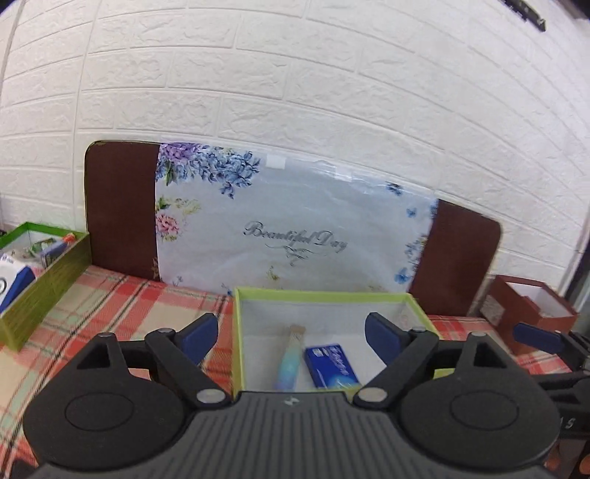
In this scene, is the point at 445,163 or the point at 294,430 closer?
the point at 294,430

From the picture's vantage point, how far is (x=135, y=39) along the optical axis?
0.304 meters

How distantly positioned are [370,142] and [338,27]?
205 mm

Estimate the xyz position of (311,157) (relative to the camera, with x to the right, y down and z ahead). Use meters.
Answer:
(0.032, -0.145, 0.417)

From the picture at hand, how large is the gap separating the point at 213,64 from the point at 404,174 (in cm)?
36.5

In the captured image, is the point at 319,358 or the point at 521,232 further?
the point at 521,232

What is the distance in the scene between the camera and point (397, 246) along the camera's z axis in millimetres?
463

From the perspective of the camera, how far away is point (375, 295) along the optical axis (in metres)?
0.399

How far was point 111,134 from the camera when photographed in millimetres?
375

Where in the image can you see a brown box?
[527, 310]

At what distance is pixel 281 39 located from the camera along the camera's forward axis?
0.331 meters

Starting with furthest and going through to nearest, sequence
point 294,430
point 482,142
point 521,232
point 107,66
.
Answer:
point 521,232 > point 482,142 > point 107,66 > point 294,430

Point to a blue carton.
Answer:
[332, 367]

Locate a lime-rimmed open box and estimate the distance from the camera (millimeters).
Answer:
(321, 295), 378 millimeters

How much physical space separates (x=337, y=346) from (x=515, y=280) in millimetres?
547

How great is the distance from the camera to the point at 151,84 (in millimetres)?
346

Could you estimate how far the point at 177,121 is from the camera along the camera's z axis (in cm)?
37.8

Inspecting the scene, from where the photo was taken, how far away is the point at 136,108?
1.185ft

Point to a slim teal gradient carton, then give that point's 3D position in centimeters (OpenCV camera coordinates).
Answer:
(291,359), at (0.1, 13.6, 32.1)

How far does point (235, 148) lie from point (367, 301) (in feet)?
1.023

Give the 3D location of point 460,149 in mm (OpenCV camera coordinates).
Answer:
(313, -185, 412)
